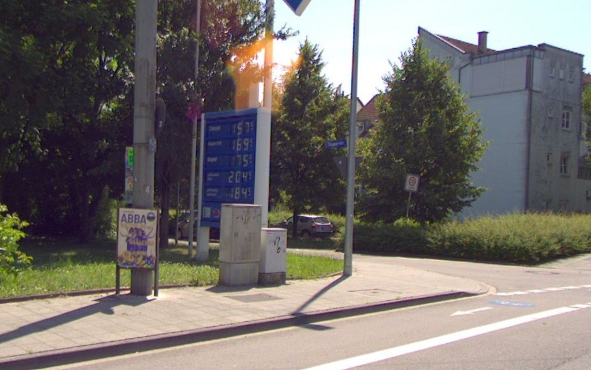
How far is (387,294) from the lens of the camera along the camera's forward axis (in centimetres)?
1132

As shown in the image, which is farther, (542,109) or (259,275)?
(542,109)

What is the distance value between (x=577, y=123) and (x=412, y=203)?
1864cm

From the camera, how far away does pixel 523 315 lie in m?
10.4

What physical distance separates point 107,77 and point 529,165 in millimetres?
31890

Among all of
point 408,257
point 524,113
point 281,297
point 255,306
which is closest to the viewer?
point 255,306

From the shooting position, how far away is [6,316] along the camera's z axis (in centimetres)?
708

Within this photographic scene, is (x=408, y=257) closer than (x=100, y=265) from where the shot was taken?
No

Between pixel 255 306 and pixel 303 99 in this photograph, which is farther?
pixel 303 99

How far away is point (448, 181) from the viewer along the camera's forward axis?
29815 millimetres

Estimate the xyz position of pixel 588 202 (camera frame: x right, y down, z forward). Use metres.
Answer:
(18.43, 1.16, 45.93)

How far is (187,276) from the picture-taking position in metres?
10.8

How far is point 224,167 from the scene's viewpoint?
47.9 feet

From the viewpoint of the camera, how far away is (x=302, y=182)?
116ft

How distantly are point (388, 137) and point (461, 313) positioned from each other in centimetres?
1793

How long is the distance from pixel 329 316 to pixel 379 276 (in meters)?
5.01

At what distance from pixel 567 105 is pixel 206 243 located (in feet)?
115

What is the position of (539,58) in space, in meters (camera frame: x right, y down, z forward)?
(14.06, -7.13, 41.92)

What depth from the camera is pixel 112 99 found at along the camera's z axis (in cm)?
1435

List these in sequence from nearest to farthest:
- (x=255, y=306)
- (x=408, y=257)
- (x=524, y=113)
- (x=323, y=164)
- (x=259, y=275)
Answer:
(x=255, y=306), (x=259, y=275), (x=408, y=257), (x=323, y=164), (x=524, y=113)

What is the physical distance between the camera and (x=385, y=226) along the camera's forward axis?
26.4m

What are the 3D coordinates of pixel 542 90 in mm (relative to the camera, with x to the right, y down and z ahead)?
(14306, -5337, 42102)

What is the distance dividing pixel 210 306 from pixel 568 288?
30.1 feet
